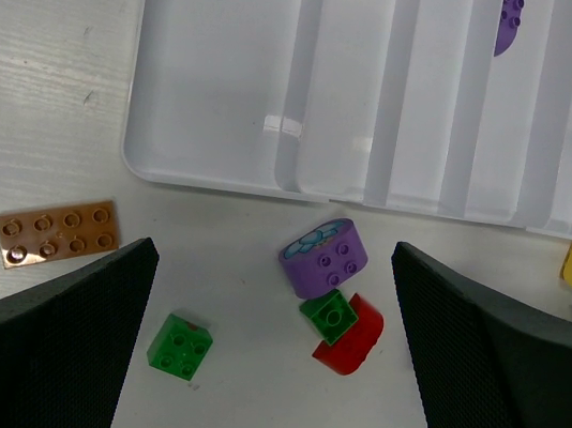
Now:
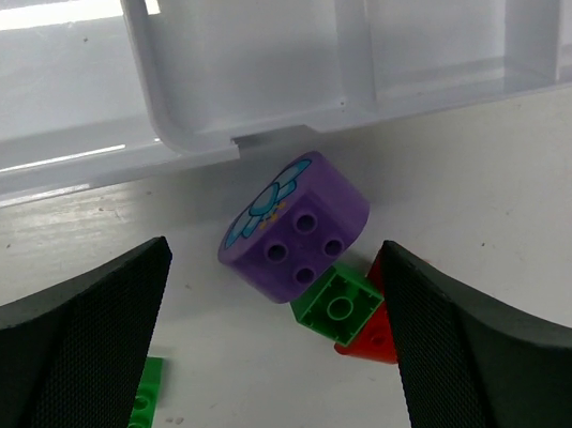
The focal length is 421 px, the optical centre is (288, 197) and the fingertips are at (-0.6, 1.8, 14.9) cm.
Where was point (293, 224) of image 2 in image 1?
[339, 247]
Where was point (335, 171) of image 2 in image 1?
[356, 231]
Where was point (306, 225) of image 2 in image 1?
[344, 251]
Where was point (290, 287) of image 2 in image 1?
[325, 285]
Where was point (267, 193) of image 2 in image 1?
[311, 234]
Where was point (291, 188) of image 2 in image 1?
[334, 232]
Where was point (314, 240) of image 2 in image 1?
[345, 260]
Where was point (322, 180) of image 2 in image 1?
[353, 231]
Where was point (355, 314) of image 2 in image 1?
[340, 324]
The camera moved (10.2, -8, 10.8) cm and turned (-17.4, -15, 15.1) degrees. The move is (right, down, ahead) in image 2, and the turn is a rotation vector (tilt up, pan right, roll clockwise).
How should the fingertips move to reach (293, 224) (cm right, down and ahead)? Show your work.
In image 1: (339, 247)
Lens distortion: small
Corrected for the turn = (339, 247) rotated by (17.4, 15, -15.1) degrees = (453, 86)
Disparity in x = 453 - 293 = 160 px
Pixels from centre = 453 - 288 = 165 px
Depth = (focal length × move right - pixels from centre × move ahead) / disparity = (421 × 10.2 - 165 × 10.8) / 160 = (4294.2 - 1782) / 160 = 2512.2 / 160 = 15.7 cm
Right of the camera = (x - centre x) × depth / focal length = (293 - 288) × 15.7 / 421 = 0.2 cm
Down from the camera = (y - centre y) × depth / focal length = (224 - 197) × 15.7 / 421 = 1.0 cm
From the fingertips = (right, down, depth) - fingertips = (0.2, 1.0, 15.7) - (-0.6, 1.8, 14.9) = (0.8, -0.8, 0.8) cm
Would the fingertips close on that exact spot? maybe
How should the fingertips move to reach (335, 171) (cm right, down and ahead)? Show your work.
In image 1: (356, 231)
Lens distortion: small
Corrected for the turn = (356, 231) rotated by (17.4, 15, -15.1) degrees = (470, 62)
Disparity in x = 470 - 335 = 135 px
Pixels from centre = 470 - 288 = 182 px
Depth = (focal length × move right - pixels from centre × move ahead) / disparity = (421 × 10.2 - 182 × 10.8) / 135 = (4294.2 - 1965.6) / 135 = 2328.6 / 135 = 17.2 cm
Right of the camera = (x - centre x) × depth / focal length = (335 - 288) × 17.2 / 421 = 1.9 cm
Down from the camera = (y - centre y) × depth / focal length = (171 - 197) × 17.2 / 421 = -1.1 cm
From the fingertips = (right, down, depth) - fingertips = (1.9, -1.1, 17.2) - (-0.6, 1.8, 14.9) = (2.5, -2.9, 2.3) cm
Would the fingertips close on that exact spot? no
